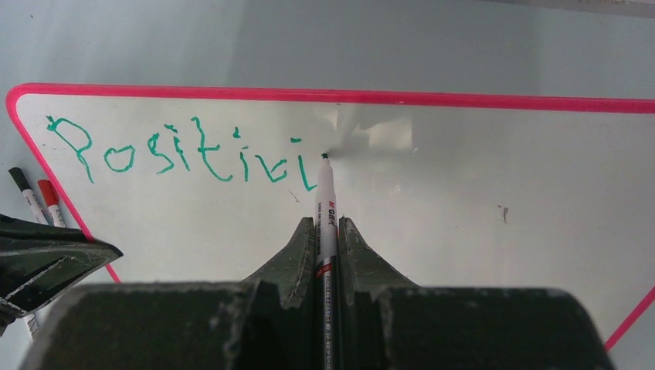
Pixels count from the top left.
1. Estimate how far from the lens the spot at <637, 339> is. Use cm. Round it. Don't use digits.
thirty-four centimetres
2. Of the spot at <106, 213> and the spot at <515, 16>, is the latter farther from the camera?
yes
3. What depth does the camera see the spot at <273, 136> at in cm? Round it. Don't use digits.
nineteen centimetres
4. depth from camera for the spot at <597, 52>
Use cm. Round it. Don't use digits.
forty centimetres
